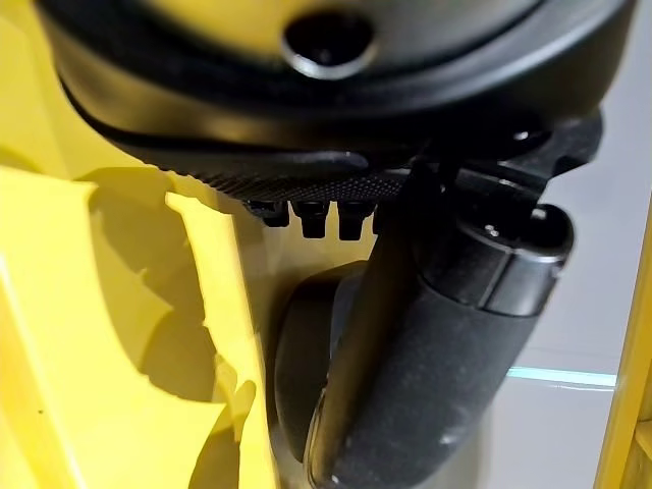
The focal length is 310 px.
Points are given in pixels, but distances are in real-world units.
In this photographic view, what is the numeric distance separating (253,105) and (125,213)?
0.076m

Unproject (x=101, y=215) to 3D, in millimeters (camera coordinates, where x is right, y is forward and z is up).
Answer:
(-73, 95, 13)

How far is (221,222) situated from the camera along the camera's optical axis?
13.9 cm

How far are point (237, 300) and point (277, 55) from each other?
122 millimetres

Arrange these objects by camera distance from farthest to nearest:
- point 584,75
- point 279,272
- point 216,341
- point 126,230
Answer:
point 279,272 → point 216,341 → point 126,230 → point 584,75

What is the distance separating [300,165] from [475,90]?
3.4cm

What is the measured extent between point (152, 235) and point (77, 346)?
0.133 feet

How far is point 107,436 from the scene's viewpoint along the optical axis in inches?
3.90

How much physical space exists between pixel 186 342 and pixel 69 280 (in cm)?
4.8

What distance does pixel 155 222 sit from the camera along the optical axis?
11.1 centimetres

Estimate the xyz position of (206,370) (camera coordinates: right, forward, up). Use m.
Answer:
(-0.058, 0.134, -0.048)

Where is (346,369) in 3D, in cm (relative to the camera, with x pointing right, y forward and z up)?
(0.2, 8.2, -3.0)

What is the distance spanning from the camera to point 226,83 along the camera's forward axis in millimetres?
49

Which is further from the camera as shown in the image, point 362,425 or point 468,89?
point 362,425

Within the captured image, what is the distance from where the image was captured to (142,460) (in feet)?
0.358

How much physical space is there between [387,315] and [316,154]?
0.037 metres

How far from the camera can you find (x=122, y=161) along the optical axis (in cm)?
10.0

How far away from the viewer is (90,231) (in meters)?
0.092

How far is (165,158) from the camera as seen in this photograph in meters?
0.063

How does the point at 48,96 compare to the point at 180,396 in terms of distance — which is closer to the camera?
the point at 48,96

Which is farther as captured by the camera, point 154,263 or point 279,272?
point 279,272

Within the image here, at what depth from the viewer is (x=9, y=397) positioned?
0.086 m

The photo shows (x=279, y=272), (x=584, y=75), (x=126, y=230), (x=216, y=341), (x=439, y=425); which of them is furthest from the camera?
(x=279, y=272)
